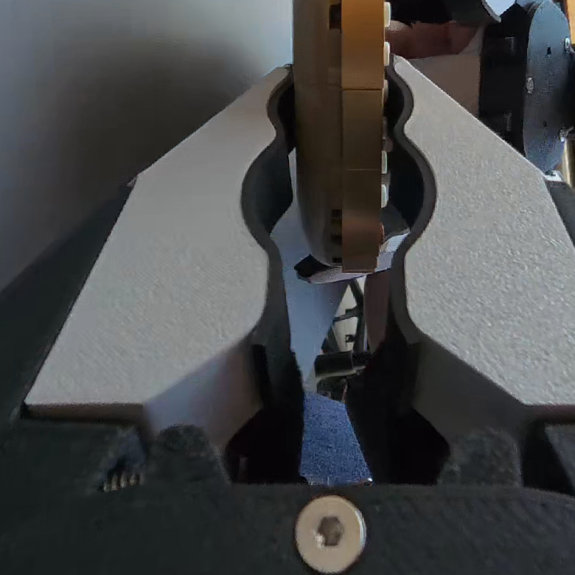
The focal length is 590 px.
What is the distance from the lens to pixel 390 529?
0.058 m

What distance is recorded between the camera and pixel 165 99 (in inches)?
6.45

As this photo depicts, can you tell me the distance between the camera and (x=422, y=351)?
7.4 centimetres

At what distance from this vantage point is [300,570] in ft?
0.187

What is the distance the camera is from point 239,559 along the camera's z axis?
0.057 metres

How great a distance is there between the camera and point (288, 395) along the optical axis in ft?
0.681

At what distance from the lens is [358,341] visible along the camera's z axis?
3.508ft

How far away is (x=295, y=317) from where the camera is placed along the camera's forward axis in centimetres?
28.7

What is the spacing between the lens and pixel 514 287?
3.04 inches
